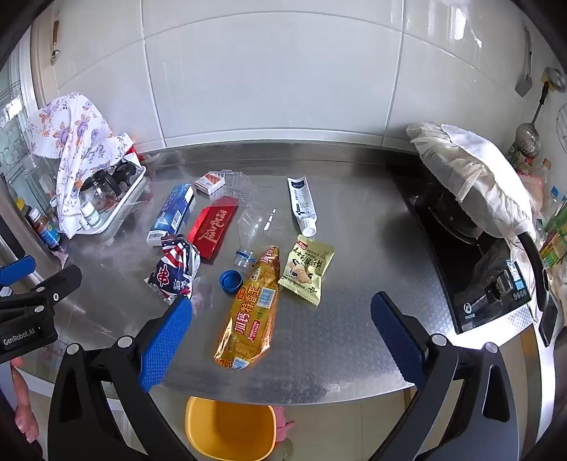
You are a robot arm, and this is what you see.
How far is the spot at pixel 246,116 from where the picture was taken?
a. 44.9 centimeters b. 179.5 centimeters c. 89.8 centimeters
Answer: a
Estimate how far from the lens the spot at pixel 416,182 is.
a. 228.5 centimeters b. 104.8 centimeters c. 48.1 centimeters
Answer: c
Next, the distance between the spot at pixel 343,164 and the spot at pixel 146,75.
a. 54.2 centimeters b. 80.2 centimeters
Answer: a
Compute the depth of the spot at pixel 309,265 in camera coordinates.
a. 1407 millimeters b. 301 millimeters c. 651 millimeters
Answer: b
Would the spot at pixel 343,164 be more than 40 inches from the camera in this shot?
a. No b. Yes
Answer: a
